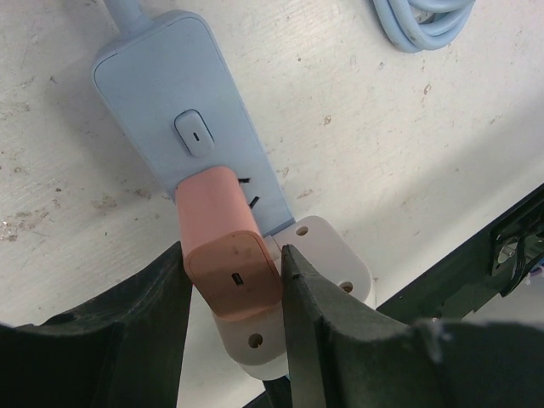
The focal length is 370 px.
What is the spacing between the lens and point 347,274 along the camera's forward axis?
0.156 metres

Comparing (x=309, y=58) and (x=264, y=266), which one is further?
(x=309, y=58)

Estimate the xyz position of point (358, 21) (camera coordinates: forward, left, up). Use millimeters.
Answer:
(190, -44, 93)

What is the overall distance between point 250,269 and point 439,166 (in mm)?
210

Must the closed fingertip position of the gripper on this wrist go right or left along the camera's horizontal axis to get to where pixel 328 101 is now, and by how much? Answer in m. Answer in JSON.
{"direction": "right", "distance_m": 0.045}

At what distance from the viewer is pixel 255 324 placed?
139 mm

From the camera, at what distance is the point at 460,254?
363 millimetres

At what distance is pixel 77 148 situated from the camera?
14.6cm

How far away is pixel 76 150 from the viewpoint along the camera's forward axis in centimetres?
14.6

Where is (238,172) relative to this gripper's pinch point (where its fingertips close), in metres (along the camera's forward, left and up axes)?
(0.006, 0.000, 0.032)

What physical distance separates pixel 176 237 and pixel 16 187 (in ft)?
0.249

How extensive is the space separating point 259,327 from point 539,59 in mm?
297

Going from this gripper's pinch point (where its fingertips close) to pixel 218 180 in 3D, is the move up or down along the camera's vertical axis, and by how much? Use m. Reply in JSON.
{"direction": "up", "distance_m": 0.028}

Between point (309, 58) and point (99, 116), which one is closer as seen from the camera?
point (99, 116)

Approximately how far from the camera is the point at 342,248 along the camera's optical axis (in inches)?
6.48

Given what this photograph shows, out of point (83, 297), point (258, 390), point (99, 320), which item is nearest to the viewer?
point (99, 320)

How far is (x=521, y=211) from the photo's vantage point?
0.383 meters

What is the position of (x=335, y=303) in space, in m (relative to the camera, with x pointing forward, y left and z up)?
(0.086, -0.015, -0.023)

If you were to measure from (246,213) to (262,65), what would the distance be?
8.3cm

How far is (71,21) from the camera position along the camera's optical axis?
12.7 cm

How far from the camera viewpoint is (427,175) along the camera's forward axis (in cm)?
27.9

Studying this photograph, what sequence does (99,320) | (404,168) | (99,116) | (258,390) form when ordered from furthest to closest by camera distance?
(258,390) > (404,168) > (99,116) > (99,320)

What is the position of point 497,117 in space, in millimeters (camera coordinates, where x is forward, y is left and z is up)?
(293, -173, 66)

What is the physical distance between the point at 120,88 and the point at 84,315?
0.077 m

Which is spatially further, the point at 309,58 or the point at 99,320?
the point at 309,58

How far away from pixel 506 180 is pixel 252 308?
30.9 centimetres

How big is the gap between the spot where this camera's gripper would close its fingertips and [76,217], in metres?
0.074
